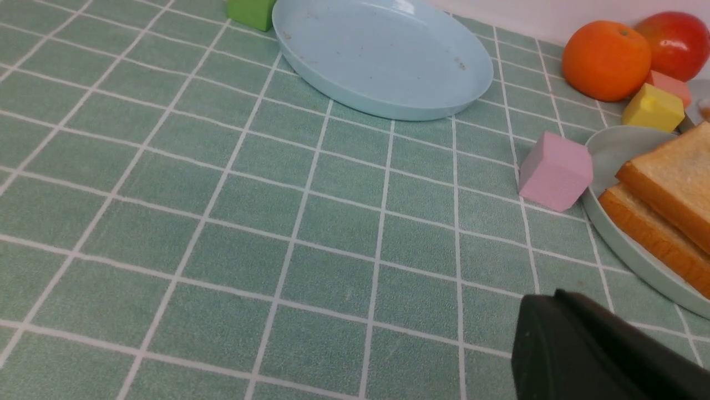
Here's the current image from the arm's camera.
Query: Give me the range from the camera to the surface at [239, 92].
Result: 33.9 cm.
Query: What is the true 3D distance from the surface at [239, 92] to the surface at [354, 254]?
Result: 14.7 cm.
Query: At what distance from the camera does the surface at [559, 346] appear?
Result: 9.3 cm.
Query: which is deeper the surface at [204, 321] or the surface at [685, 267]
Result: The surface at [685, 267].
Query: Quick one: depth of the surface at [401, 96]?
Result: 37.8 cm.
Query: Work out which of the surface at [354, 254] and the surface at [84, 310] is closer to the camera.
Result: The surface at [84, 310].
